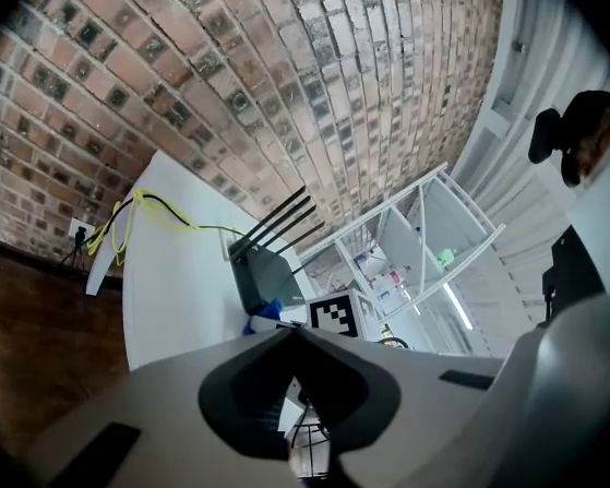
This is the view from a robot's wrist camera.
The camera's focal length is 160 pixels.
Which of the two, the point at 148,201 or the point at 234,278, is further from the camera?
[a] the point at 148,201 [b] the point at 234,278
[b] the point at 234,278
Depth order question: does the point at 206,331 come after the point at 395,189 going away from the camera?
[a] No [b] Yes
[a] No
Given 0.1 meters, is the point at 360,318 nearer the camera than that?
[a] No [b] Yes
[a] No
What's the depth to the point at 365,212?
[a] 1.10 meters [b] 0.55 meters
[a] 1.10 meters
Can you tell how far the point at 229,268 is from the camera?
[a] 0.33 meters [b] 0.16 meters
[a] 0.33 meters
